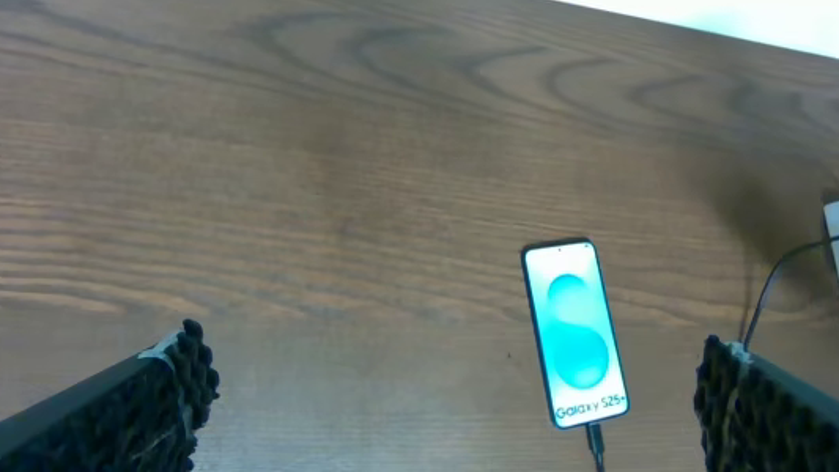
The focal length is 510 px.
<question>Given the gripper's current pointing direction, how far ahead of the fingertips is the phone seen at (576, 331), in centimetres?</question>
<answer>Still 29.0 centimetres.</answer>
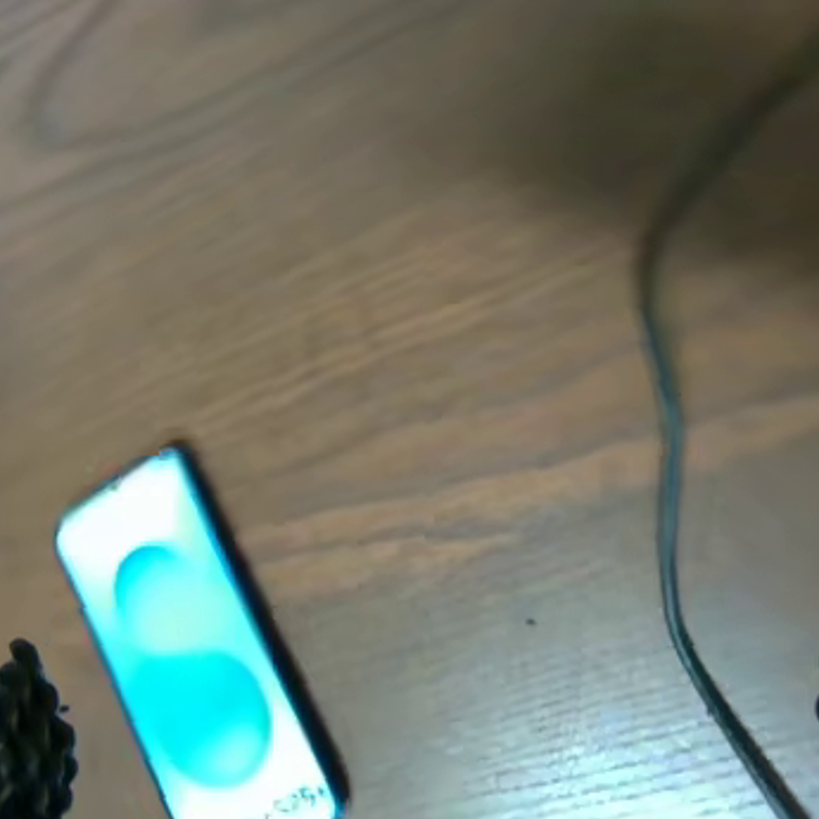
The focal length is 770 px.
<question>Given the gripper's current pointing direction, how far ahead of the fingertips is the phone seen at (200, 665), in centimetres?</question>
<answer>Still 16.4 centimetres.</answer>
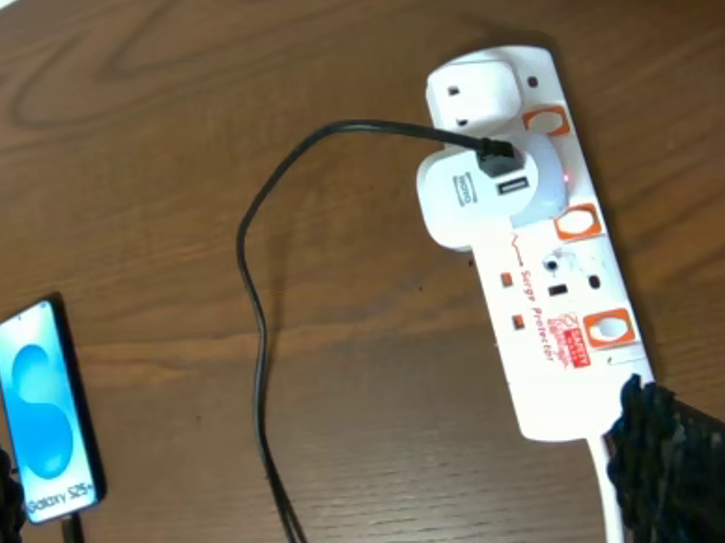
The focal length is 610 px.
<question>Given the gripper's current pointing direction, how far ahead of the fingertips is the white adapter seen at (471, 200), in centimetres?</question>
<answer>Still 20.3 centimetres.</answer>
